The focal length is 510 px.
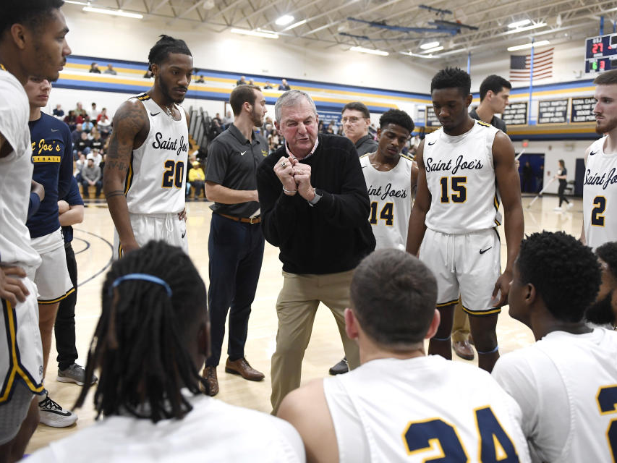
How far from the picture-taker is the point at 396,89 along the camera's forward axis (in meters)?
28.1

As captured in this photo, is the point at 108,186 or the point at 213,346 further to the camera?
the point at 213,346

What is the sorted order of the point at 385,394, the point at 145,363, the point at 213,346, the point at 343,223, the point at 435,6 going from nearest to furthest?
the point at 145,363
the point at 385,394
the point at 343,223
the point at 213,346
the point at 435,6

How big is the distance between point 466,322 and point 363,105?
7.53 ft

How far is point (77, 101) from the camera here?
19.5m

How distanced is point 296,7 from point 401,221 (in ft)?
63.4

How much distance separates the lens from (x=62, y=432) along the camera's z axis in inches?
119

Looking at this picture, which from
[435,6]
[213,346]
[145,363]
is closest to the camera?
[145,363]

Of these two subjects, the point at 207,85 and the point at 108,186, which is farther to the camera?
the point at 207,85

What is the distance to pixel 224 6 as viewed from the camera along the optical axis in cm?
2160

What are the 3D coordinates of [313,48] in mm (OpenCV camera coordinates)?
(263, -9213, 25800)

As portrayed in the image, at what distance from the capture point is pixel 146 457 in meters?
0.99

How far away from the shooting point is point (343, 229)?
277cm

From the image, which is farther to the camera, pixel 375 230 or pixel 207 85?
pixel 207 85

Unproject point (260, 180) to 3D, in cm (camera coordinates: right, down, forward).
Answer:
(-26, -28, 282)

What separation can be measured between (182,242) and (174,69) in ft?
3.58

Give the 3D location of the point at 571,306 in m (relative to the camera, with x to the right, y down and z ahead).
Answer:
(0.88, 0.25, 1.68)

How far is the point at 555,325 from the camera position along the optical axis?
5.65 ft

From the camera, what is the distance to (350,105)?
4.98 metres

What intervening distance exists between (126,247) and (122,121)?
0.75m

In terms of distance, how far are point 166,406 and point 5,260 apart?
109 cm

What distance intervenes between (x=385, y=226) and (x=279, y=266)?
3.70m

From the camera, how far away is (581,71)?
22789 millimetres
